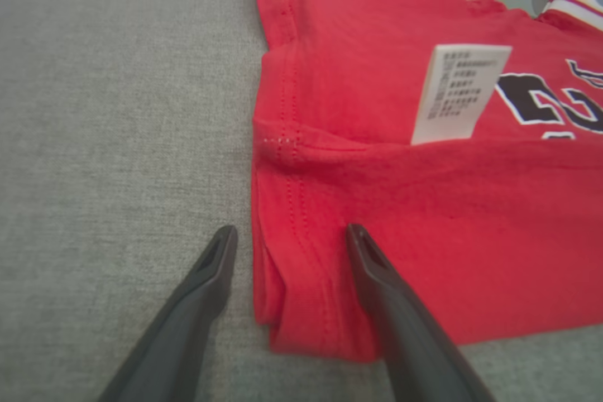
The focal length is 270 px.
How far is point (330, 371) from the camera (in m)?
0.083
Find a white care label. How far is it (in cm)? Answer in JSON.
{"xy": [466, 66], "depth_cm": 8.1}
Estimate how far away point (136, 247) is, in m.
0.090
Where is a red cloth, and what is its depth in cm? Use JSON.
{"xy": [506, 215], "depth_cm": 10.8}
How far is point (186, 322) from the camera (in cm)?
6.6
